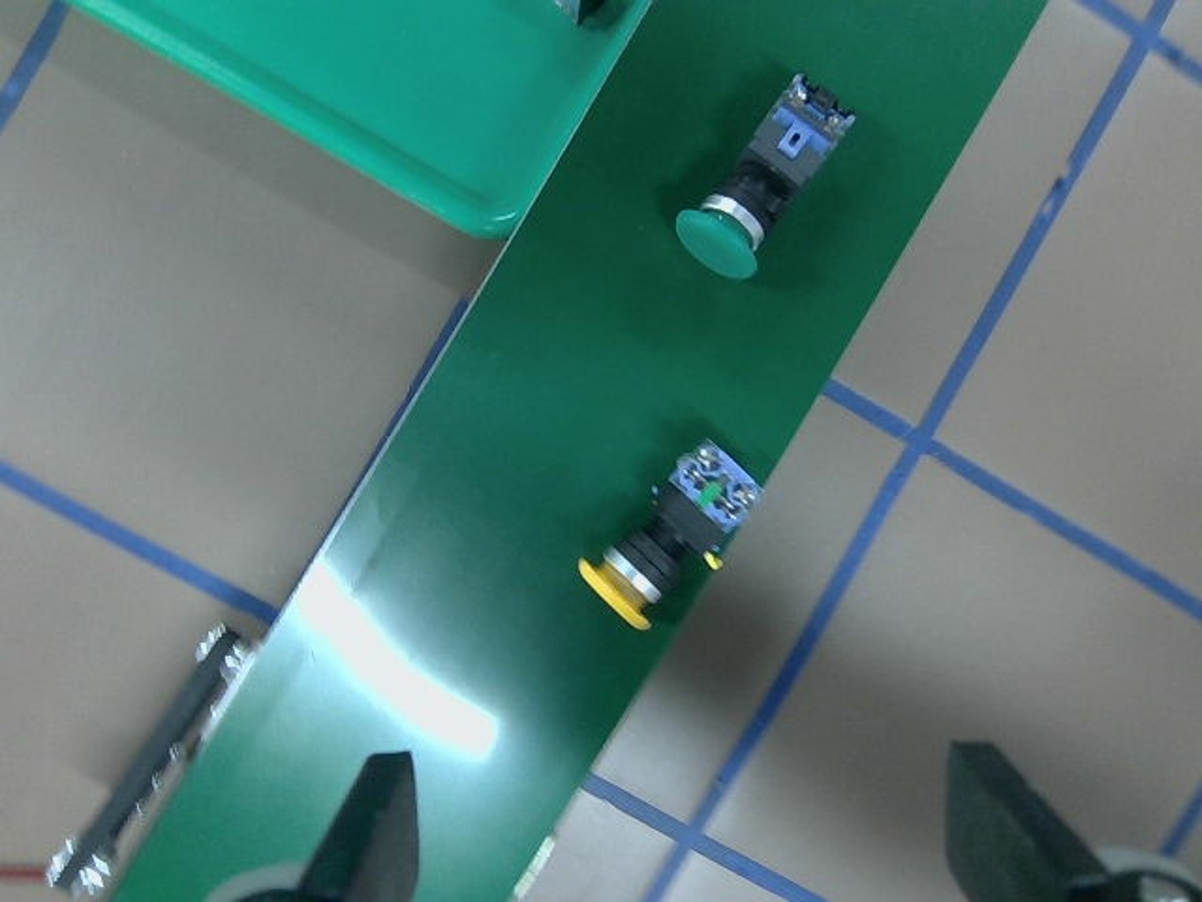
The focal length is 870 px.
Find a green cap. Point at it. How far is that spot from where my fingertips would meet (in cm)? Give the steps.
Where the fingertips would meet: at (673, 766), depth ≈ 16.0 cm
Green cap: at (716, 239), depth ≈ 34.8 cm
Forward = object depth - fingertip depth = 34.8 - 16.0 = 18.8 cm
Right of the fingertips ≈ 3.2 cm
Down from the fingertips ≈ -14.3 cm
Distance = √(forward² + right² + down²) = √(18.8² + 3.2² + (-14.3)²) = 23.8 cm
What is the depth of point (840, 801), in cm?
46.4
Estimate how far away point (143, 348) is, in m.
0.428
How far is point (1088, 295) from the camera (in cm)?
46.3
